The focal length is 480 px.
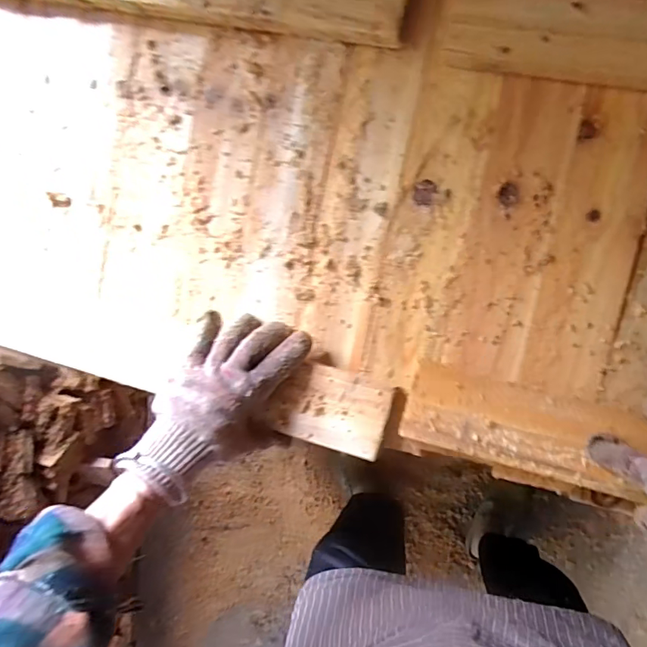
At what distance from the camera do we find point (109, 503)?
0.388 meters

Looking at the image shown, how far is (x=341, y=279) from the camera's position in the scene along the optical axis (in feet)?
1.527

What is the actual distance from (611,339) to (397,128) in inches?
10.72

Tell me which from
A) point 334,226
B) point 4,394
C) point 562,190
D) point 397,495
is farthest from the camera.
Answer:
point 397,495

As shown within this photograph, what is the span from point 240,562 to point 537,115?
1.203 m

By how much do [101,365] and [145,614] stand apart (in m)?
1.032

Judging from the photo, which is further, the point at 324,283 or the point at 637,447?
the point at 324,283

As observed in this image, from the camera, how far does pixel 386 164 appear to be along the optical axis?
1.499 feet

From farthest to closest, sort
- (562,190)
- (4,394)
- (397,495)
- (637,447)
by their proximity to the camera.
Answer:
1. (397,495)
2. (4,394)
3. (562,190)
4. (637,447)

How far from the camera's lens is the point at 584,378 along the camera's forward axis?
1.258 ft

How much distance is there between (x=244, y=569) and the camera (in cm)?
121.7

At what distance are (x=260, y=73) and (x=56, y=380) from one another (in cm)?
65.7

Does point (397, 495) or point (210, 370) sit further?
point (397, 495)

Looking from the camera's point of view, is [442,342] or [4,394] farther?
[4,394]

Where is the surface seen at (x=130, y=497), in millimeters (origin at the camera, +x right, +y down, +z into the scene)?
(-144, 138, 387)

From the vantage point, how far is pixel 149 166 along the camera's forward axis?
21.19 inches

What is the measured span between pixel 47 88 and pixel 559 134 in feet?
1.694

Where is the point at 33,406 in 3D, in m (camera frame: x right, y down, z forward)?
(-0.465, 0.149, 0.879)

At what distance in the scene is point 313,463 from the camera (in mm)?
1155

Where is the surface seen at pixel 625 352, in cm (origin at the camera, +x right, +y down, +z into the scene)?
(26.5, 2.6, 37.5)

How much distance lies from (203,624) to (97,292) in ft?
3.630

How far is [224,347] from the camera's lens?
1.493 feet

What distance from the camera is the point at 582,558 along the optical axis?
3.086ft
